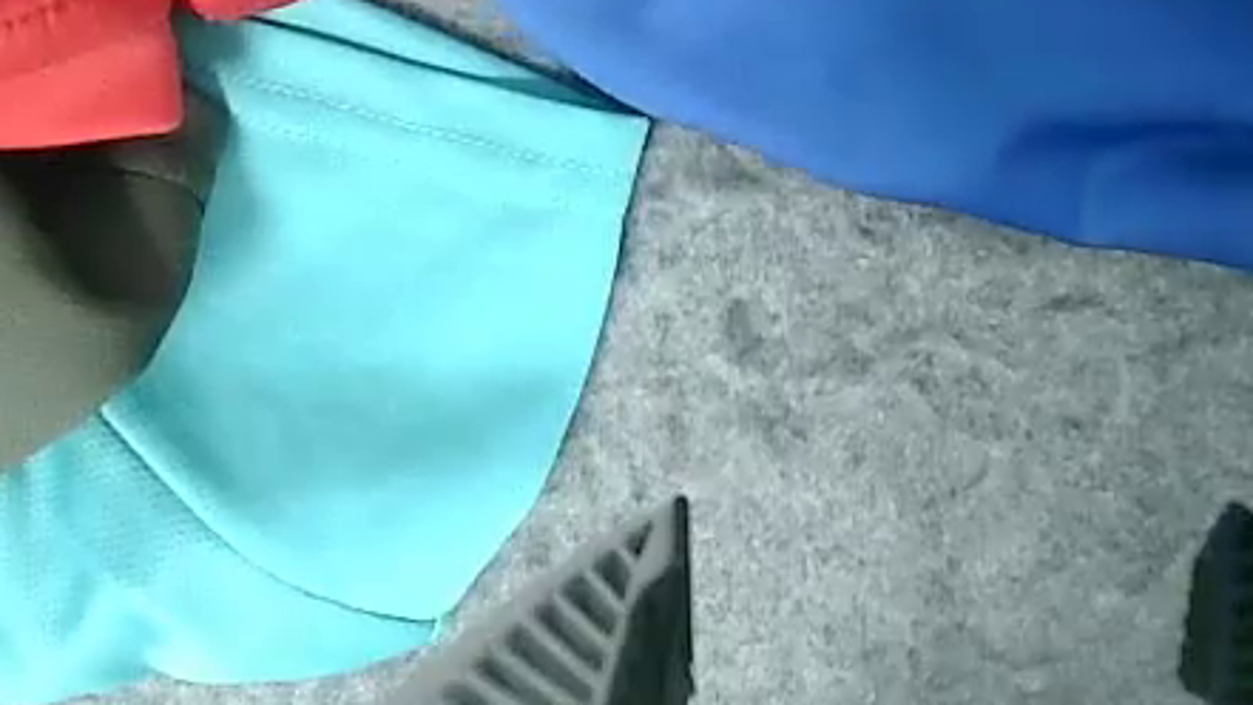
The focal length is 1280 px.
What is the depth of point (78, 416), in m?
0.19
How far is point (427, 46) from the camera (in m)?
0.21
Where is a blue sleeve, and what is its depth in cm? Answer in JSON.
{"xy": [978, 15], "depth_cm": 21.7}
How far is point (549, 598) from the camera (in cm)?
10.8
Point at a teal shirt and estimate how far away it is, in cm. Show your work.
Pixel: (325, 382)
Edges: (122, 682), (484, 51)
Apparent size = √((484 - 122)² + (682 - 51)²) = 727 px
Real size ≈ 12.7 cm
Distance from the camera = focal length × real size / apparent size = 1280 × 12.7 / 727 = 22.4 cm
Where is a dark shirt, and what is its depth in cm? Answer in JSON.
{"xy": [12, 331], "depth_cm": 18.3}
